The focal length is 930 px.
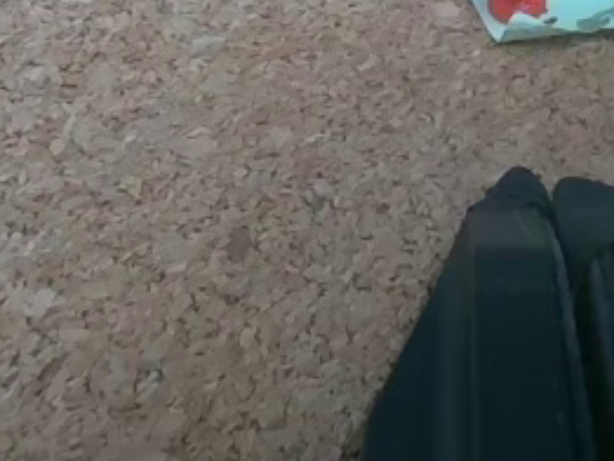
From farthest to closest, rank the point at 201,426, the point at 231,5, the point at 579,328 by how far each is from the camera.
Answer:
the point at 231,5 > the point at 201,426 > the point at 579,328

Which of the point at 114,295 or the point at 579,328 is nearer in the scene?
the point at 579,328

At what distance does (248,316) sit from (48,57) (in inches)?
1.83

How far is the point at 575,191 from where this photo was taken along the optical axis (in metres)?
0.091

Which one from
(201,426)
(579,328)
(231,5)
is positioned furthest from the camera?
(231,5)

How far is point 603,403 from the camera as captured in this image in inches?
2.46

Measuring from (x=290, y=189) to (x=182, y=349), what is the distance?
0.072ft

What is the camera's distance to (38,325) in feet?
0.342

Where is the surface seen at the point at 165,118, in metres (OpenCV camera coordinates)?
(-0.017, -0.014, 0.117)

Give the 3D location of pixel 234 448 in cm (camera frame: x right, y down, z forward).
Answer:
(-0.7, 2.1, 9.5)

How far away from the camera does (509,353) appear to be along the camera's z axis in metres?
0.066

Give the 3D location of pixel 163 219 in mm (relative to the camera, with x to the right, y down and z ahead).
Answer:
(-16, -1, 110)

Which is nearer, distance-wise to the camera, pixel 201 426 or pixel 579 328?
pixel 579 328

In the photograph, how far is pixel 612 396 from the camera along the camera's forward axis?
0.062m

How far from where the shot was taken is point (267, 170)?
11.2 centimetres

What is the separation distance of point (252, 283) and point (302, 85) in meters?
0.028

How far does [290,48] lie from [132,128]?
0.022 metres

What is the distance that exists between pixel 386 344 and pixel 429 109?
3.2 centimetres

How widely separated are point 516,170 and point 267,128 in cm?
3.2

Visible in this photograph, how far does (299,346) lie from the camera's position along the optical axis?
100mm

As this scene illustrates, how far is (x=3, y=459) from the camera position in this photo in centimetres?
9.7

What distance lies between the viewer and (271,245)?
0.107 metres

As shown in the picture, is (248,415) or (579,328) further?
(248,415)
